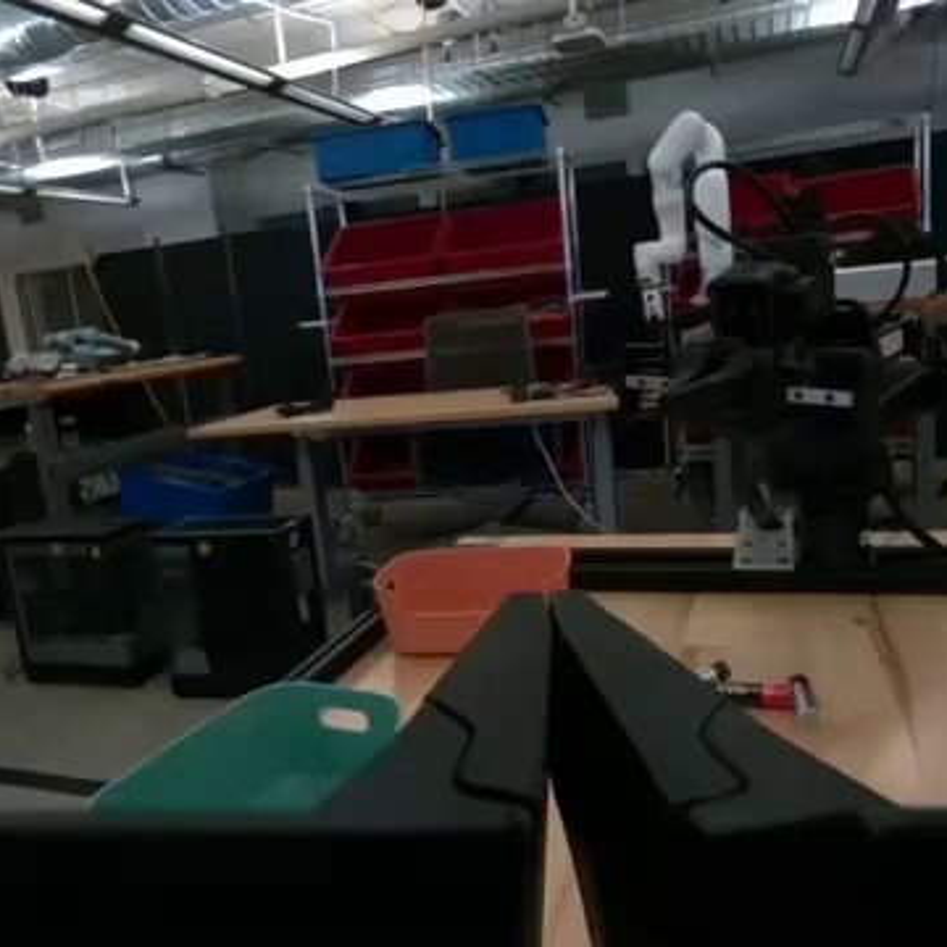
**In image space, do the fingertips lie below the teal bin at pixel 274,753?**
No.

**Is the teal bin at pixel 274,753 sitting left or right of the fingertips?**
Left.

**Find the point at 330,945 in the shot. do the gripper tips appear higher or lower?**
Higher.

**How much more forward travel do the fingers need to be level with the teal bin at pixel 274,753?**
About 314 millimeters.

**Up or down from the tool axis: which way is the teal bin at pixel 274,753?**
Down.

